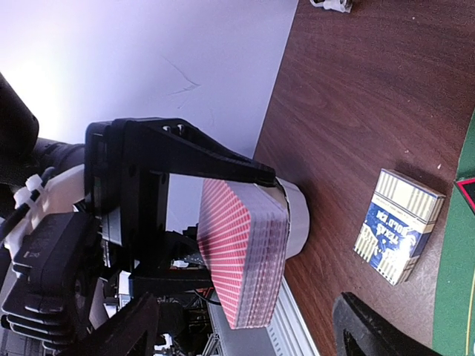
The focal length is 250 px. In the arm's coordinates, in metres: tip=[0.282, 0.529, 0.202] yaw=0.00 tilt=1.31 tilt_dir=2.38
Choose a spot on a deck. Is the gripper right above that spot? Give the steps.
Deck: pixel (244, 251)
Going straight down, the gripper lands at: (245, 311)
Offset right in the image ≈ 0.007 m
Offset up in the image ≈ 0.024 m
Image right, in the arm's axes = (cos(yaw), sin(yaw)) = (cos(0.00), sin(0.00)) = (1.000, 0.000)
Image up, in the arm's axes = (-sin(yaw), cos(yaw)) = (0.000, 1.000)
Move = offset right · image right + offset up · image up = 0.007 · (1.000, 0.000) + 0.024 · (0.000, 1.000) = (0.007, 0.024) m
Target = tip + move = (0.282, 0.529) + (0.007, 0.024) = (0.289, 0.553) m
Distance to move = √(0.007² + 0.024²) = 0.025 m
Lined up (within 0.02 m)? 0.025 ≥ 0.02, so no
